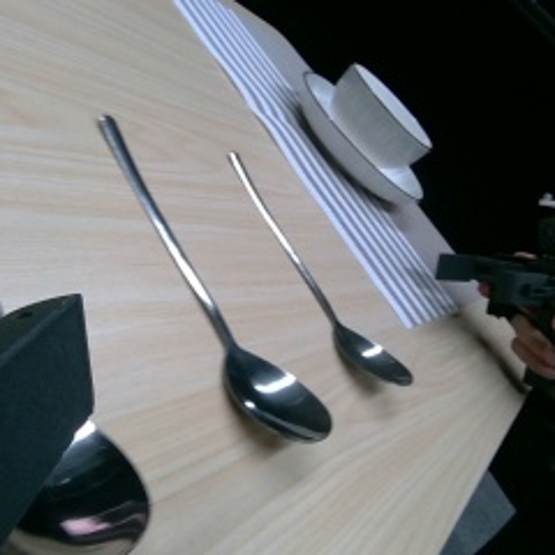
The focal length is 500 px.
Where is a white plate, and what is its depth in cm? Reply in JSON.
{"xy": [389, 181], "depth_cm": 47.7}
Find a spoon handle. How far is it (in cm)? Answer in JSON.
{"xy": [107, 123], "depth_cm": 24.8}
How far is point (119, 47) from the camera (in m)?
0.32
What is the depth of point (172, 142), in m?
0.29
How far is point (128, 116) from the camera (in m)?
0.27
